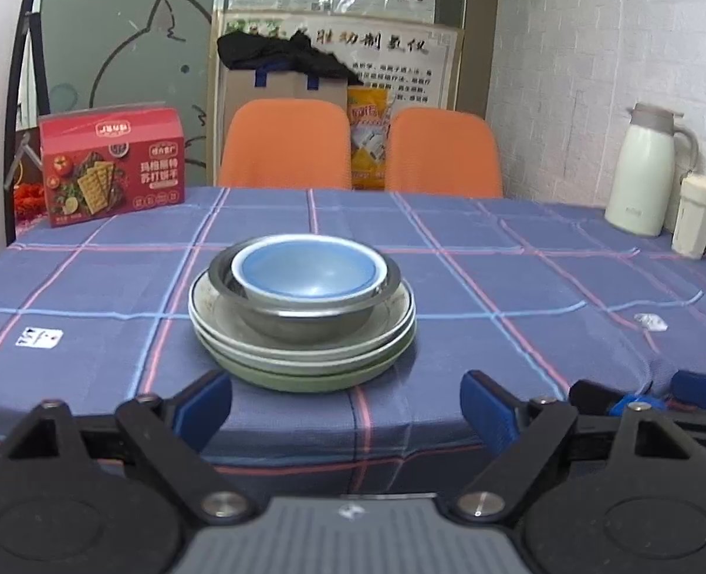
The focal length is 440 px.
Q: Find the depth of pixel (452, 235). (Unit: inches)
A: 24.2 in.
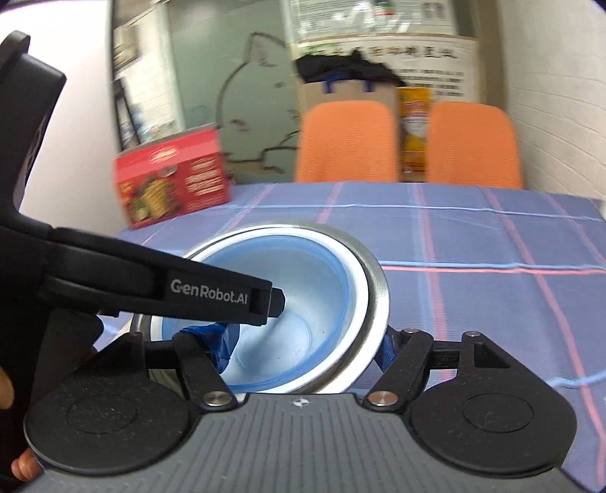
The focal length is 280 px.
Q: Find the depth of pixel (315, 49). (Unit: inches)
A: 46.3 in.
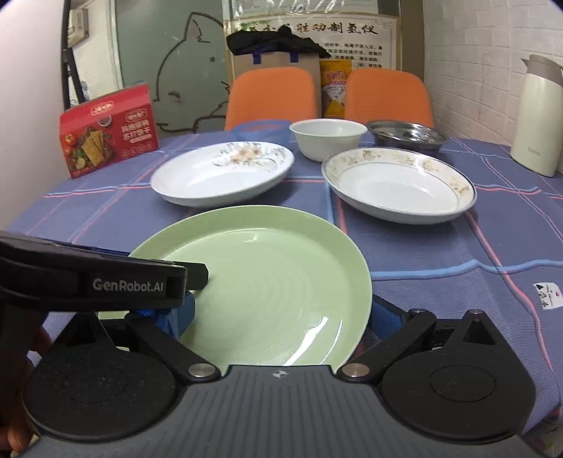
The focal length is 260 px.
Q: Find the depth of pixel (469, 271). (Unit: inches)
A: 6.6 in.
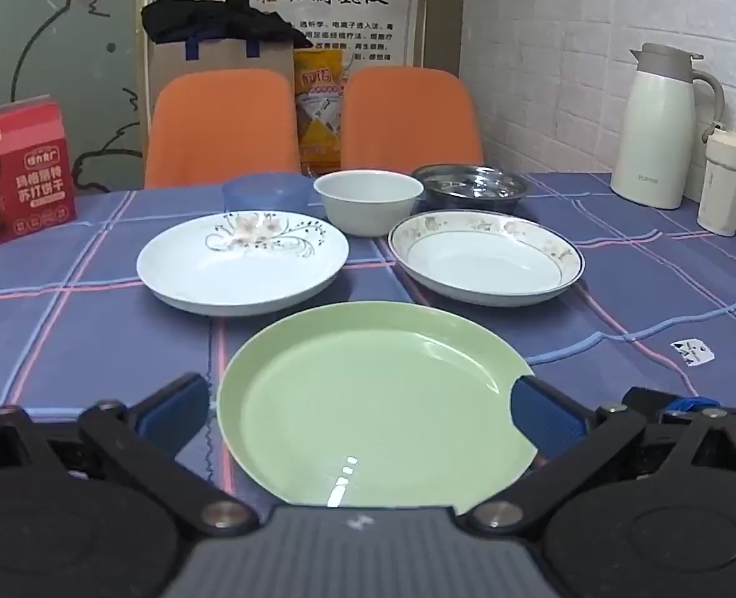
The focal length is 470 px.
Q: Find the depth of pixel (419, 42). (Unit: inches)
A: 56.0 in.
